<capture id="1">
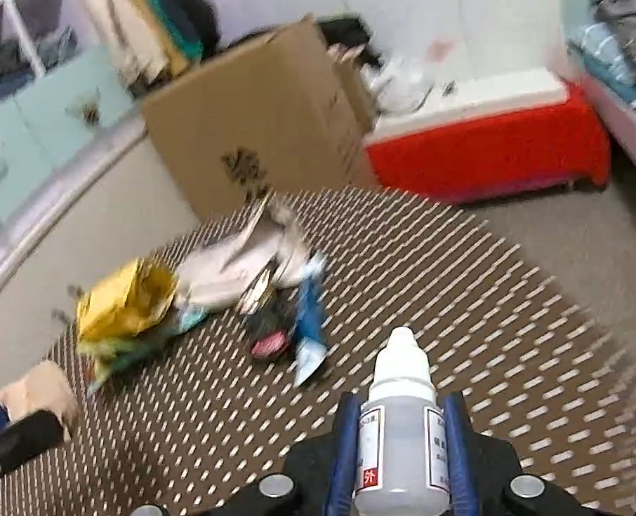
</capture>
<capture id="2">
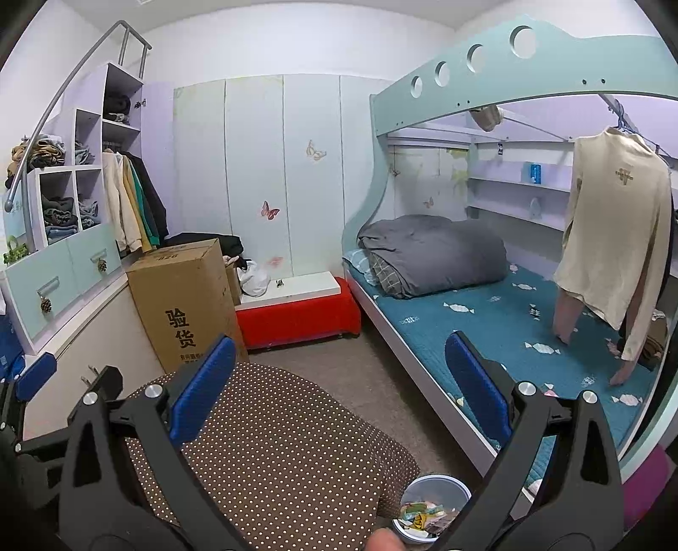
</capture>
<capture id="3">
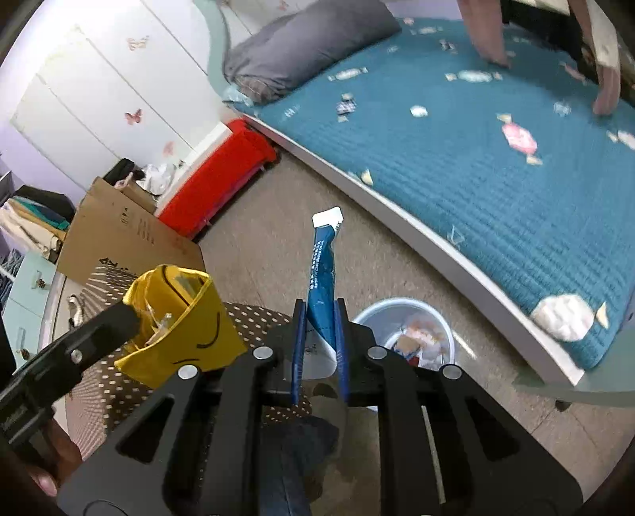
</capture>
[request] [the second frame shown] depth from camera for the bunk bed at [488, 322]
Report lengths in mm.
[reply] 1087 millimeters.
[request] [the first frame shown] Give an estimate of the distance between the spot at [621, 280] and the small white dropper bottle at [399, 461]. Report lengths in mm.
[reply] 1190 millimeters.
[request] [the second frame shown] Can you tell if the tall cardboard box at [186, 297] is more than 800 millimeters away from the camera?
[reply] Yes.
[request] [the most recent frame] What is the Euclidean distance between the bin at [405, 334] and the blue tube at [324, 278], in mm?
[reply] 628 millimeters.
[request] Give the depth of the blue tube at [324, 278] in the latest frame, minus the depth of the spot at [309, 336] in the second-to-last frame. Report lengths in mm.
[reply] -1541 millimeters.
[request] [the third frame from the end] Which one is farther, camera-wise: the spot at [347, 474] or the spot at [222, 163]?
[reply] The spot at [222, 163].
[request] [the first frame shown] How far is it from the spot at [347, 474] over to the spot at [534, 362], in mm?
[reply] 138 millimeters.
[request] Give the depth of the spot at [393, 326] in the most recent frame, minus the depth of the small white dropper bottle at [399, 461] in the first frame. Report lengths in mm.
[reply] 535 millimeters.
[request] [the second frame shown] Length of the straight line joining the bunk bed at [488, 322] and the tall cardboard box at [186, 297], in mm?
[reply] 1413 millimeters.
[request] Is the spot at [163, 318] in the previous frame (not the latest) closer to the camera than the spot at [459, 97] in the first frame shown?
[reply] Yes.
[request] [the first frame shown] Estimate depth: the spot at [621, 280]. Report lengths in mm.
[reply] 972 millimeters.
